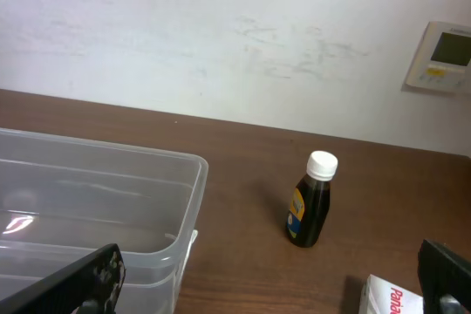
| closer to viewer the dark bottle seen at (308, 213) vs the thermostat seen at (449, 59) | The dark bottle. |
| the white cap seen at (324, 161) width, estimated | 2.9 cm. |
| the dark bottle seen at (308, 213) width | 3.9 cm. |
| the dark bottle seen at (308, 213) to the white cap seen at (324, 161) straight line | 6.2 cm. |
